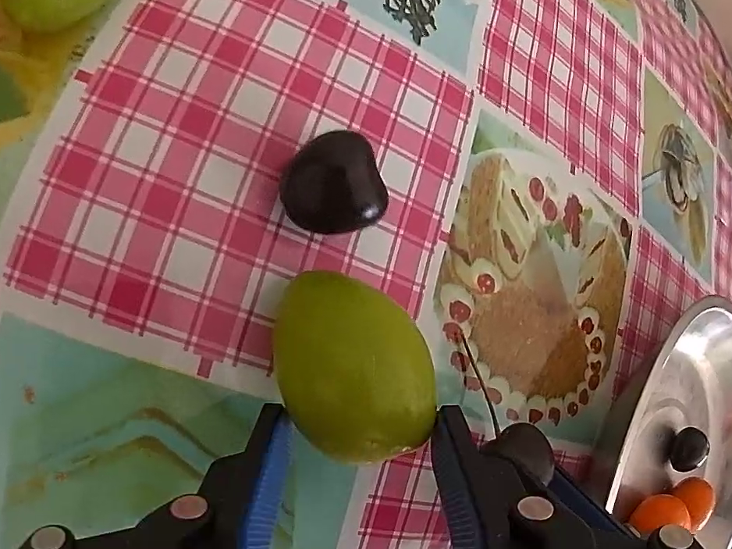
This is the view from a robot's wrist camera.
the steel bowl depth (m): 0.256
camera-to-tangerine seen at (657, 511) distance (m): 0.198
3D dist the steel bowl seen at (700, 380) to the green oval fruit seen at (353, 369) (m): 0.277
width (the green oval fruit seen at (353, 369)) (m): 0.039
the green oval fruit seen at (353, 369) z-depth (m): 0.109
